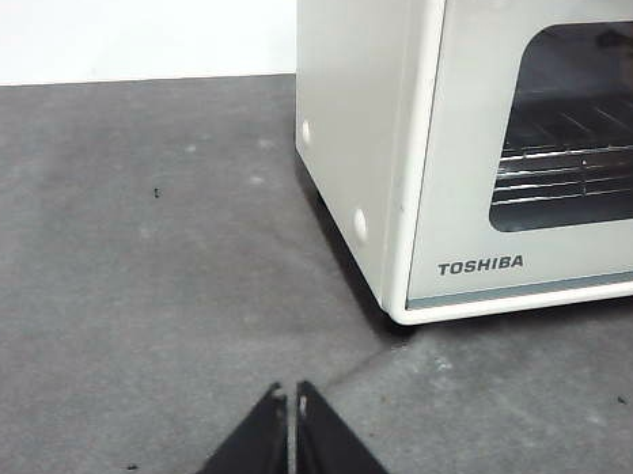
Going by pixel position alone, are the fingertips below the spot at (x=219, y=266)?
Yes.
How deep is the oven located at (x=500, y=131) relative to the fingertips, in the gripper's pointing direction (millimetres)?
About 130 mm, forward only.
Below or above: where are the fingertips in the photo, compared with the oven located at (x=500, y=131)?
In the photo, the fingertips are below the oven located at (x=500, y=131).
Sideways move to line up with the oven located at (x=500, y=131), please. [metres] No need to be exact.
Probably 0.08 m right.
